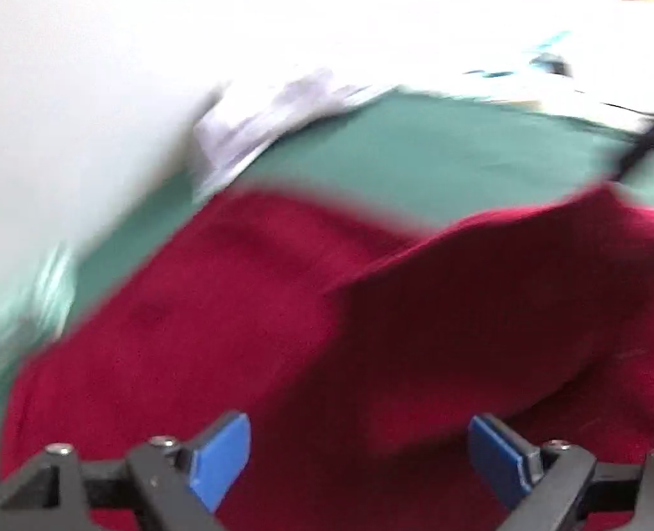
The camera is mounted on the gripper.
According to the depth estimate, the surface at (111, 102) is 61.7 cm from the camera.
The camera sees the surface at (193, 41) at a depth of 64.1 cm.
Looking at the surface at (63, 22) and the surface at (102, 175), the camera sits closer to the surface at (63, 22).
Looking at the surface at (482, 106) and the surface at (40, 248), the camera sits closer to the surface at (482, 106).
